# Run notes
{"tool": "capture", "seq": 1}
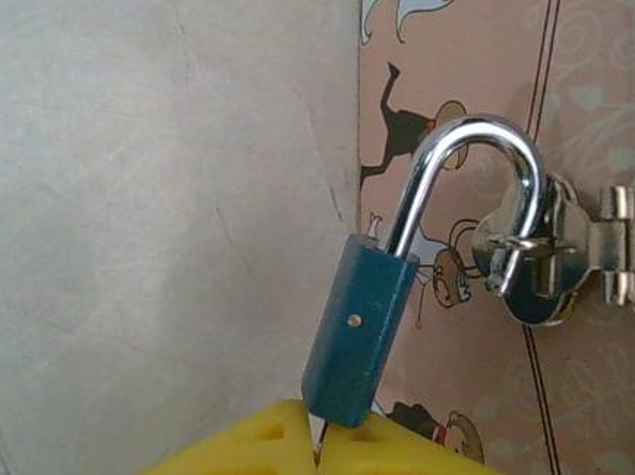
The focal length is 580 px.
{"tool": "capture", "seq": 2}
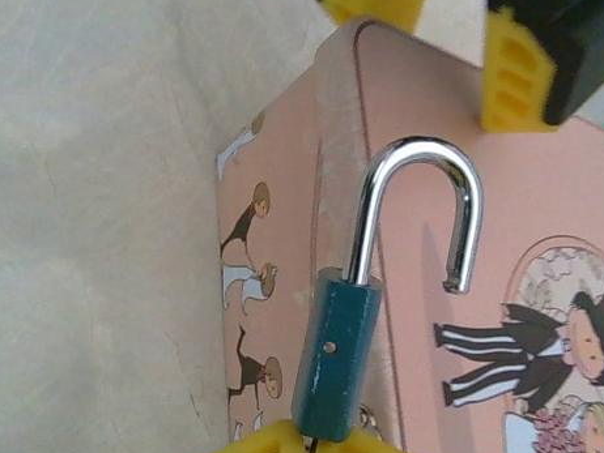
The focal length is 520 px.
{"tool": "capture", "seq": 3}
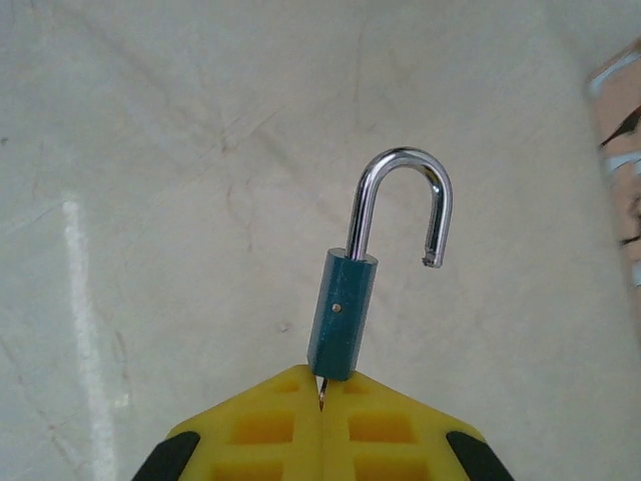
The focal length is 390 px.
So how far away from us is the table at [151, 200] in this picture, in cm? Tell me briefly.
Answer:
Maybe 18.0 cm.
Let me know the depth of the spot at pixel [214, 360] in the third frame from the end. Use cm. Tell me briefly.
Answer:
Approximately 12.0 cm.
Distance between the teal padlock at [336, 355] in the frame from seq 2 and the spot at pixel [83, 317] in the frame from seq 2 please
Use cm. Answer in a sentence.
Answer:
My estimate is 11.3 cm.
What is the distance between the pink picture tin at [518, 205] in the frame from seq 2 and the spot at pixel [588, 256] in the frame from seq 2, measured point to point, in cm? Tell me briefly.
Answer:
Estimated: 4.5 cm.
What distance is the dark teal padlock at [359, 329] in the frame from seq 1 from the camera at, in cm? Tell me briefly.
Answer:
Roughly 8.0 cm.
